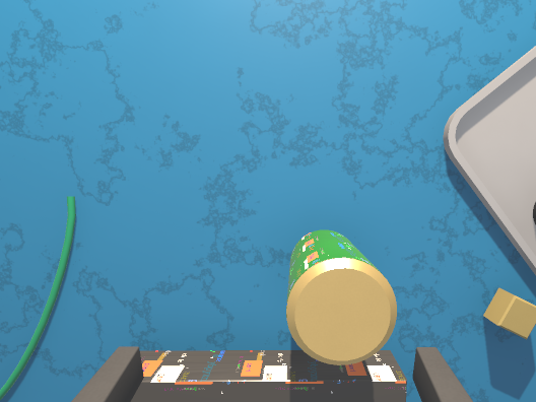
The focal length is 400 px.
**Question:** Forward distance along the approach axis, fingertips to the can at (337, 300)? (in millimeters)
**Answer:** Approximately 73mm.

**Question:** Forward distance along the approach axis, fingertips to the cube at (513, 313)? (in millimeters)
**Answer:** Approximately 172mm.

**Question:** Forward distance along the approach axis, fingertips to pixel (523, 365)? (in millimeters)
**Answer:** Approximately 186mm.

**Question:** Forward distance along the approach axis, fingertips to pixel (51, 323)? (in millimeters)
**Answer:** Approximately 190mm.

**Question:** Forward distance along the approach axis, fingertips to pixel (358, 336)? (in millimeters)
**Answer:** Approximately 70mm.

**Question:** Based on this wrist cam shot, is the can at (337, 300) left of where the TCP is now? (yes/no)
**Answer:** No.

